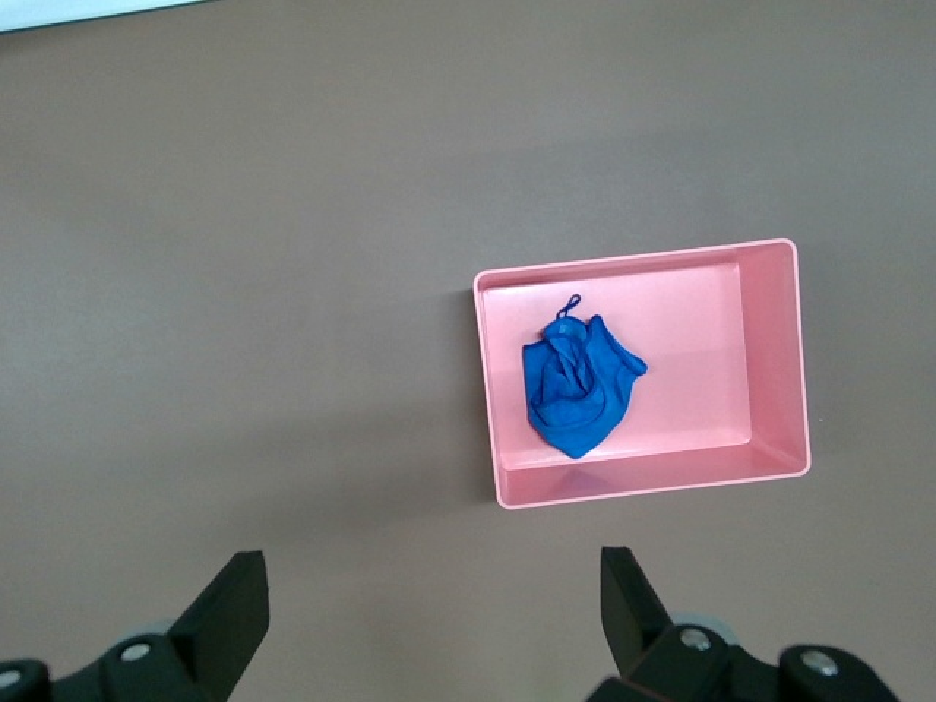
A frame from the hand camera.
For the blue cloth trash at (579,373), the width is 0.131 metres.
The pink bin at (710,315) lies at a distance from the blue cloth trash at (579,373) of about 0.170 metres.
